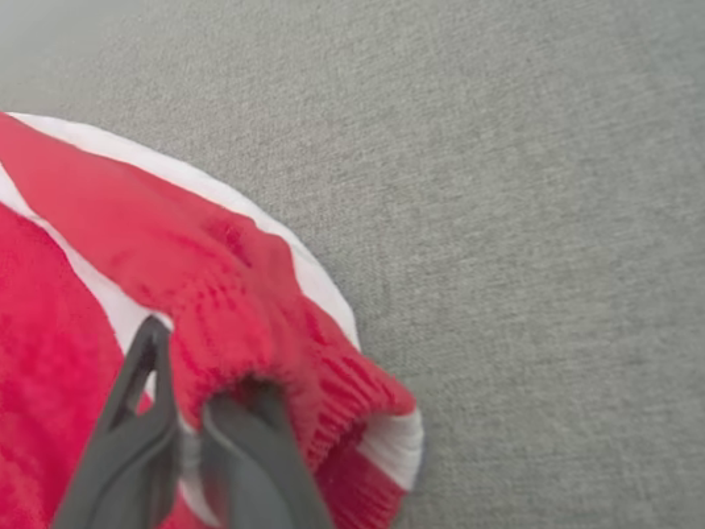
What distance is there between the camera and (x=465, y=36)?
195 millimetres

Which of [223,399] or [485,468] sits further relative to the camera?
[485,468]

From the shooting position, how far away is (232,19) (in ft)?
0.85

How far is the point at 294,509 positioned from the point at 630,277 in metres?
0.10

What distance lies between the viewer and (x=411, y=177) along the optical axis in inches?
6.94

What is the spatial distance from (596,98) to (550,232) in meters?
0.04

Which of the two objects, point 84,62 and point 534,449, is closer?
point 534,449

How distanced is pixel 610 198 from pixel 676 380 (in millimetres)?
40

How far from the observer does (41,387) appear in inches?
6.53

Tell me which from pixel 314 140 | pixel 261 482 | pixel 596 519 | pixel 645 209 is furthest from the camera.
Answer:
pixel 314 140

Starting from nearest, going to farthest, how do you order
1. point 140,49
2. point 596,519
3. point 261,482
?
point 261,482 → point 596,519 → point 140,49

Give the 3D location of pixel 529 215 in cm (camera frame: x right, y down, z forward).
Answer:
(3.8, -1.1, 15.8)

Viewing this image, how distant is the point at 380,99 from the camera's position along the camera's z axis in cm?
19.5

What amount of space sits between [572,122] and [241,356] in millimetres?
113

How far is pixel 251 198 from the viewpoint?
19.5 cm

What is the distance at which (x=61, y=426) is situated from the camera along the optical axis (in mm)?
158

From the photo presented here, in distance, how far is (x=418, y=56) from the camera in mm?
199

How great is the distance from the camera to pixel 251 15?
25.5 centimetres

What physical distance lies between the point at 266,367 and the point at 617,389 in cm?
7.6

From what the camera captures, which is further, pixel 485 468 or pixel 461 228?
pixel 461 228

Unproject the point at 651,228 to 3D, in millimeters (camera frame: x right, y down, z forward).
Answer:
(57, -8, 147)

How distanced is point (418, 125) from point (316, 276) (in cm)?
5.3

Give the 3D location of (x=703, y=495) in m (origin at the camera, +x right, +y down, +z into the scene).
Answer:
(0.054, 0.036, 0.123)
